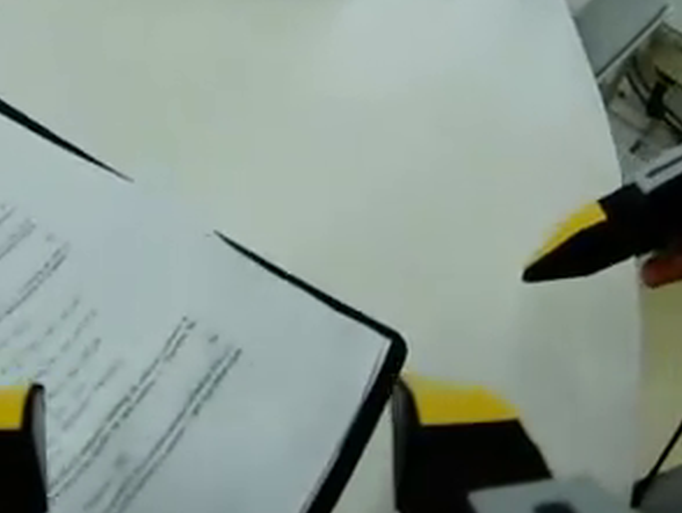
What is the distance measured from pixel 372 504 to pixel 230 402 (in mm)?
67

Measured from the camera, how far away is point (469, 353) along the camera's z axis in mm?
231

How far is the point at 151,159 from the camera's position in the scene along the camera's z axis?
248mm

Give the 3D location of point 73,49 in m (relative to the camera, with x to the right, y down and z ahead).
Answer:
(-0.193, -0.149, 0.296)

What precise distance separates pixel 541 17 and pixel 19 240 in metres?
0.936

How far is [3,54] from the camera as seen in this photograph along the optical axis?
0.879 ft

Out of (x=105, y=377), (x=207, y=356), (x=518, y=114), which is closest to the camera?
(x=105, y=377)

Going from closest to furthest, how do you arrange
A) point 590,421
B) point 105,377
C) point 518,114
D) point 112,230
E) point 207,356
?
1. point 105,377
2. point 207,356
3. point 112,230
4. point 590,421
5. point 518,114

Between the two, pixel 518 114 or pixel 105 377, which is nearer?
pixel 105 377

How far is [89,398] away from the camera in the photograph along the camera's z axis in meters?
0.149

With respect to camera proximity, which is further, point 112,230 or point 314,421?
point 112,230

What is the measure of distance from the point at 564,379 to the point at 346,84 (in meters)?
0.268

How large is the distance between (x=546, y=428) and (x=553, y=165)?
24.6 cm

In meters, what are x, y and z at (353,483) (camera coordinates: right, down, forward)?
(0.009, 0.086, 0.173)

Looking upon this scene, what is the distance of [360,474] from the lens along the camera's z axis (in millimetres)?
176

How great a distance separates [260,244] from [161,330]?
2.92 inches

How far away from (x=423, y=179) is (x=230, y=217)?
13.5cm

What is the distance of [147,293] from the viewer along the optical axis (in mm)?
184

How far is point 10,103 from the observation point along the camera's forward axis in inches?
9.40

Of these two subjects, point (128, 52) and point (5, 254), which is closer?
point (5, 254)

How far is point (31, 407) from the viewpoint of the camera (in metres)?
0.085

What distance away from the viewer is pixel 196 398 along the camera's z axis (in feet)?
0.539

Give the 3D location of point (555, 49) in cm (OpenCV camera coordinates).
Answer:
(35.1, -29.3, 66.4)
